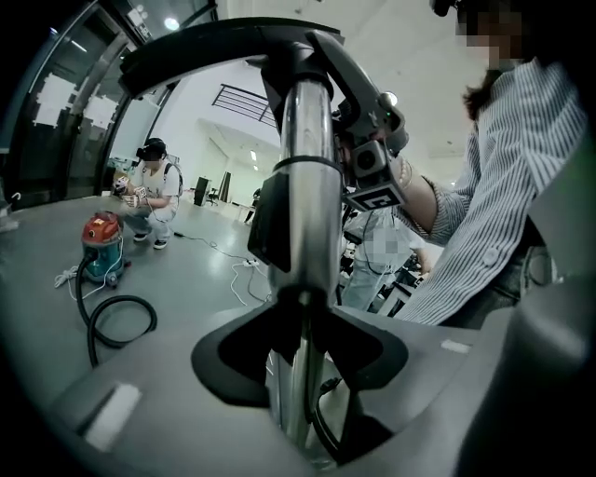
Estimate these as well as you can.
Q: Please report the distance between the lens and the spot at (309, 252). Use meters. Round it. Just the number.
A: 0.09
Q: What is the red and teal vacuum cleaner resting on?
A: The grey floor
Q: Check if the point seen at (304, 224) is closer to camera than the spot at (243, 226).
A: Yes
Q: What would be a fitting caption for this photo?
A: A fisheye view of a large indoor room with people, a vacuum cleaner and a shiny metal tube up close.
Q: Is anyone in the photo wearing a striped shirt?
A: Yes, the person on the right is wearing a striped shirt.
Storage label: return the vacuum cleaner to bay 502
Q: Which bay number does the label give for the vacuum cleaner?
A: Bay 502
